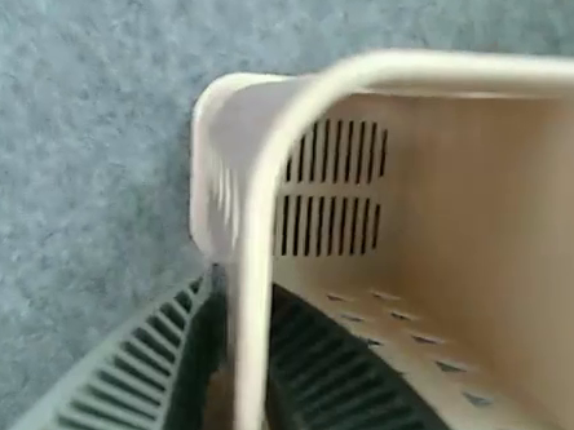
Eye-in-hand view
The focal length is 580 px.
(1) So which is further, the point at (194,32) or the point at (322,366)?
Solution: the point at (194,32)
(2) So which is further, the point at (36,329) or the point at (148,351)?
Solution: the point at (36,329)
(3) What's the 3D distance the point at (136,298) to the point at (148,351)?
Solution: 122 mm
(4) What's the depth to the point at (136,298)?
Solution: 221 mm
(5) What is the true 3D distance from the point at (194,32) to the point at (322,366)?
Solution: 150 mm
(6) Give the depth of the point at (393,273) relative to the camera.
Solution: 236 mm
(7) Along the viewing direction, how far away is the point at (232,23)?
Solution: 213 mm
